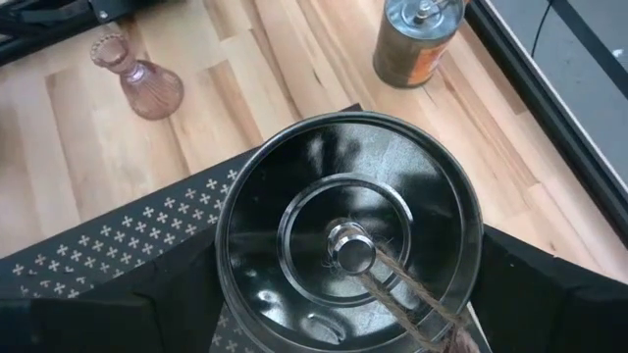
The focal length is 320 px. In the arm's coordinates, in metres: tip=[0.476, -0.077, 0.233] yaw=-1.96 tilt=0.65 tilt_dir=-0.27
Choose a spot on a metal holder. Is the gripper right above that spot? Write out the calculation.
Metal holder: at (348, 244)
Where the gripper would land: (342, 232)
Gap right in the image ≈ 0.001 m
Gap up in the image ≈ -0.006 m
Image right, in the arm's axes = (cos(yaw), sin(yaw)) = (cos(-1.96), sin(-1.96)) = (-0.379, -0.925)
Image up, in the arm's axes = (-sin(yaw), cos(yaw)) = (0.925, -0.379)
Move = gap right × image right + gap up × image up = 0.001 × (-0.379, -0.925) + (-0.006) × (0.925, -0.379) = (-0.006, 0.001) m
Goal = tip + move = (0.476, -0.077) + (-0.006, 0.001) = (0.470, -0.076) m
Length of the move = √((-0.006)² + 0.001²) = 0.006 m
Lined up (within 0.02 m)? 0.006 < 0.02, so yes
